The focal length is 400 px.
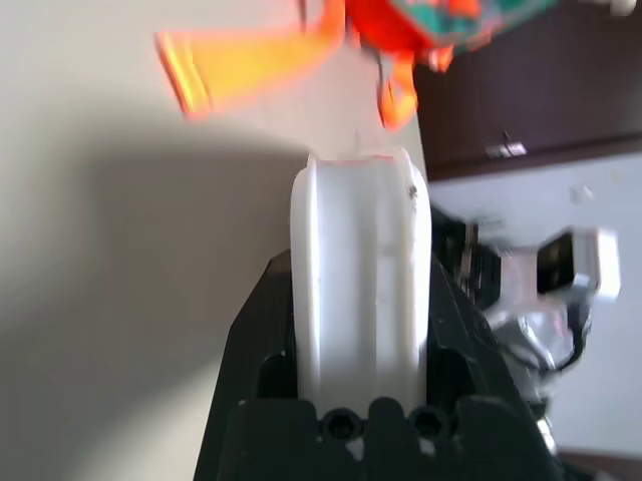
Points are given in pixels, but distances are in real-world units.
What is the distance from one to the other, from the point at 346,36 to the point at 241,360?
1.103ft

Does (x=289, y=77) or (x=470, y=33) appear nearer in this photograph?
(x=289, y=77)

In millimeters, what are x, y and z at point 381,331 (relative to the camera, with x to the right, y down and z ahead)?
(12, 17, 78)

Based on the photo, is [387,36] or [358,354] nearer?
[358,354]

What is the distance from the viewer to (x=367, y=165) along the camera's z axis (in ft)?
0.260

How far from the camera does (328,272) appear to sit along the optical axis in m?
0.079

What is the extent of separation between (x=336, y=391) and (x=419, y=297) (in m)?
0.025

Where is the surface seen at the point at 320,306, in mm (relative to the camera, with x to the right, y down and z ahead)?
(0, 13, 79)

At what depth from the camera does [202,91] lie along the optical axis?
6.27 inches

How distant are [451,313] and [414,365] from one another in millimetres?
15

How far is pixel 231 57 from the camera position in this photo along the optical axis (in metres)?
0.180

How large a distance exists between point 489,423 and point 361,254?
0.036 m

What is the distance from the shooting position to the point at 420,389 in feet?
0.256

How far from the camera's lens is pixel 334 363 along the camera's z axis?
0.079 m

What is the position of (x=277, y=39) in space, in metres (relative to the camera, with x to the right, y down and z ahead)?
(-0.026, -0.115, 0.224)

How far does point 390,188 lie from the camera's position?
0.079m

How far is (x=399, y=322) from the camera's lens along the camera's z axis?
78mm

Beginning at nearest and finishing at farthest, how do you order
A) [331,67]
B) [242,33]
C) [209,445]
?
1. [209,445]
2. [242,33]
3. [331,67]

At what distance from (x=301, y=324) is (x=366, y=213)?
1.01 inches

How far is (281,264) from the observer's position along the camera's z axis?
10.4 centimetres

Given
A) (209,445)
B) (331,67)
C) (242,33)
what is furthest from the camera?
(331,67)

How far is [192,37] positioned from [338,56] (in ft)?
0.609

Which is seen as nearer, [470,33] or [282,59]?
[282,59]
